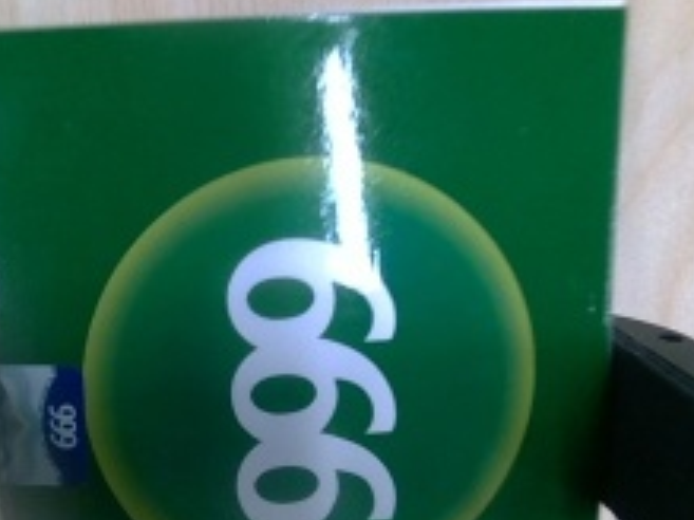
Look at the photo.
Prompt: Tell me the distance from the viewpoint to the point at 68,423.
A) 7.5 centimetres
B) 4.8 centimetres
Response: A)

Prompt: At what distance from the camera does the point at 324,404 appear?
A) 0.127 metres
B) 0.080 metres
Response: B)

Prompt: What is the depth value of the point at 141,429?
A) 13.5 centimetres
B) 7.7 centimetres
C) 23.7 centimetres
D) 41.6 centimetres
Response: B)

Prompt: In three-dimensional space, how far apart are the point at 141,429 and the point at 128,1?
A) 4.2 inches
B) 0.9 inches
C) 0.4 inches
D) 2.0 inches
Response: A)

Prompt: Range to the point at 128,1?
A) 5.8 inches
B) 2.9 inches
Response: A)

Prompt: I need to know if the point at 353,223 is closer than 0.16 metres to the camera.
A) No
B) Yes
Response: B)

